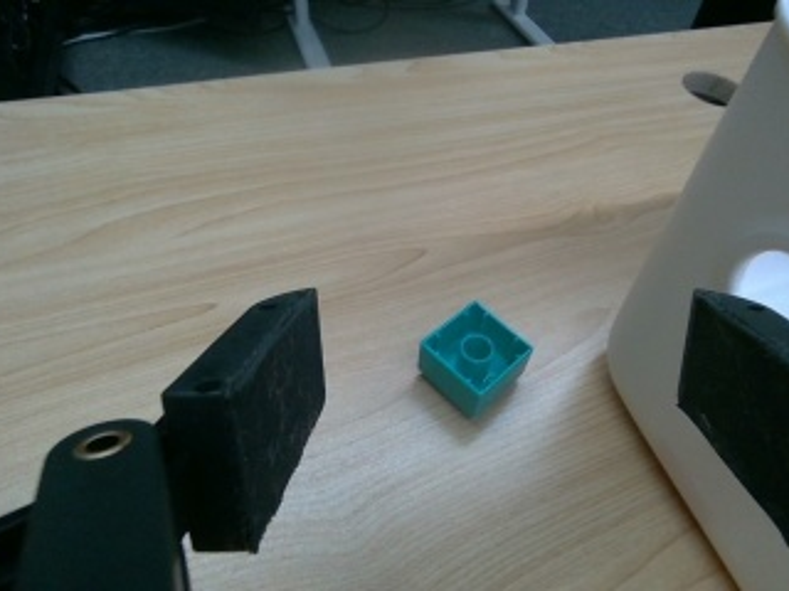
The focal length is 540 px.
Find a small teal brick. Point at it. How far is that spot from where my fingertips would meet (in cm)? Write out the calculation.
Where the fingertips would meet: pixel (497, 331), depth ≈ 11.4 cm
Small teal brick: pixel (477, 358), depth ≈ 21.3 cm
Forward = object depth - fingertip depth = 21.3 - 11.4 = 9.9 cm
Right of the fingertips ≈ 0.0 cm
Down from the fingertips ≈ 1.7 cm
Straight-line distance = sqrt(forward^2 + right^2 + down^2) = sqrt(9.9^2 + 0.0^2 + 1.7^2) = 10.0 cm
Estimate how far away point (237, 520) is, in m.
0.069
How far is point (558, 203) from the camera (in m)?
0.298
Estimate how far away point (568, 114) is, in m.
0.357
